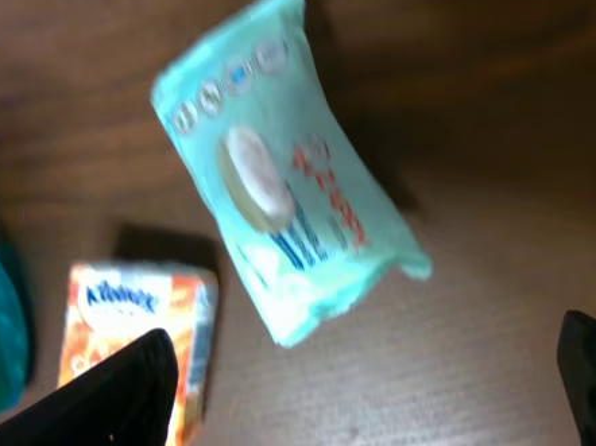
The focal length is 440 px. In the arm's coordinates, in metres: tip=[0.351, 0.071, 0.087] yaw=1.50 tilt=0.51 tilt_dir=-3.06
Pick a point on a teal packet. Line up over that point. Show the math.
Teal packet: at (285, 177)
Spot straight below the gripper: (374, 297)
Error right in the image ~ -0.030 m
Error up in the image ~ 0.048 m
Image right, in the arm's axes = (cos(yaw), sin(yaw)) = (cos(1.50), sin(1.50)) = (0.071, 0.997)
Image up, in the arm's axes = (-sin(yaw), cos(yaw)) = (-0.997, 0.071)
Move = error right * image right + error up * image up = -0.030 * (0.071, 0.997) + 0.048 * (-0.997, 0.071) = (-0.050, -0.027) m
New position = tip + move = (0.351, 0.071) + (-0.050, -0.027) = (0.301, 0.044) m
Distance to move = sqrt((-0.050)**2 + (-0.027)**2) = 0.057 m
Lined up before the move (within 0.02 m)? 0.057 >= 0.02, so no
